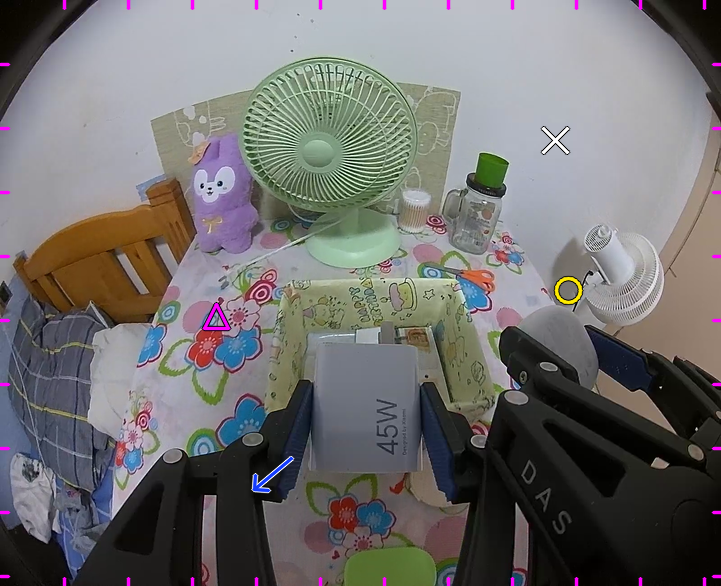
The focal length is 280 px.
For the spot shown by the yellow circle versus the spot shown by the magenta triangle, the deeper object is the spot shown by the yellow circle.
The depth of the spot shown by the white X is 42.0 centimetres.
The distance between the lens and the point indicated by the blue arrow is 5.5 centimetres.
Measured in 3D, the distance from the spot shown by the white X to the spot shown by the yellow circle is 62.4 centimetres.
